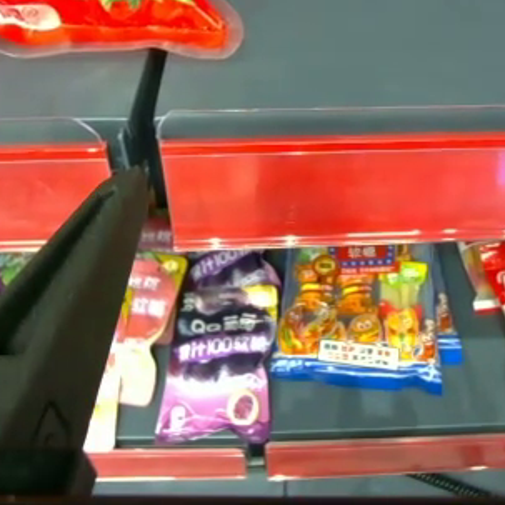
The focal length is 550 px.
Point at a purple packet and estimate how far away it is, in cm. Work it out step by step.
Location: (215, 394)
Edges: (213, 431), (220, 288)
Apparent span = √((220 - 213)² + (431 - 288)²) = 143 px
Real span ≈ 13.2 cm
Distance = focal length · real span / apparent span = 550 · 13.2 / 143 = 50.8 cm
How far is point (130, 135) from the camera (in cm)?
16.7
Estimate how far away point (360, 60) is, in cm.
19.1
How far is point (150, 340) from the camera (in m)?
0.511
